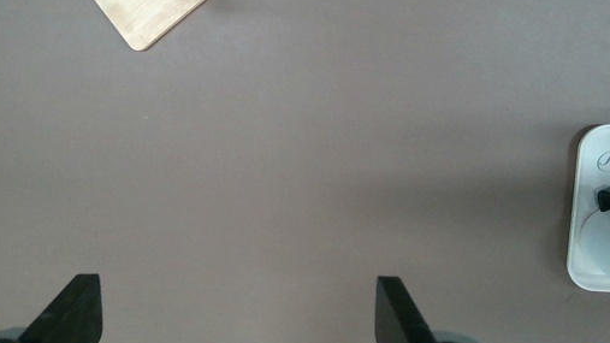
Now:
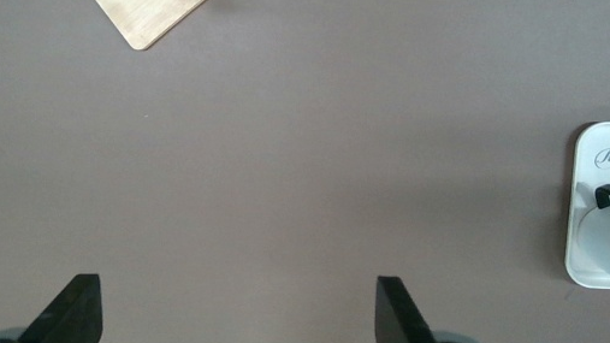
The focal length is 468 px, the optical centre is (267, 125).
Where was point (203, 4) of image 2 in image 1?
[203, 4]
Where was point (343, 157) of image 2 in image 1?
[344, 158]
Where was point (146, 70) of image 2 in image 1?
[145, 71]
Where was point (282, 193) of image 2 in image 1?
[282, 195]
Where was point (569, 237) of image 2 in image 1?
[571, 240]
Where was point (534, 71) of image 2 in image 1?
[537, 73]
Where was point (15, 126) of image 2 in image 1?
[13, 127]
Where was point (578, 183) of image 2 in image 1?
[580, 185]
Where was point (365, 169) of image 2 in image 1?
[366, 171]
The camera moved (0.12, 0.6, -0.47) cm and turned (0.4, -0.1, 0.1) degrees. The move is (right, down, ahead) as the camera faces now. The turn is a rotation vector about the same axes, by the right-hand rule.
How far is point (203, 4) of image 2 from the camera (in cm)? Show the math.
Same point in image 1: (203, 4)
Lens distortion: small
With the camera's turn undone = (203, 4) rotated by (-0.4, 0.1, -0.1) degrees = (204, 8)
Disparity in y = 8 - 4 = 4 px, too small to triangulate
Estimated depth ≈ 63.5 cm
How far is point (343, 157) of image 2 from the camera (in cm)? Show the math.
Same point in image 1: (344, 158)
Lens distortion: small
With the camera's turn undone = (344, 158) rotated by (-0.4, 0.1, -0.1) degrees = (345, 161)
Disparity in y = 161 - 157 = 4 px, too small to triangulate
Estimated depth ≈ 63.7 cm
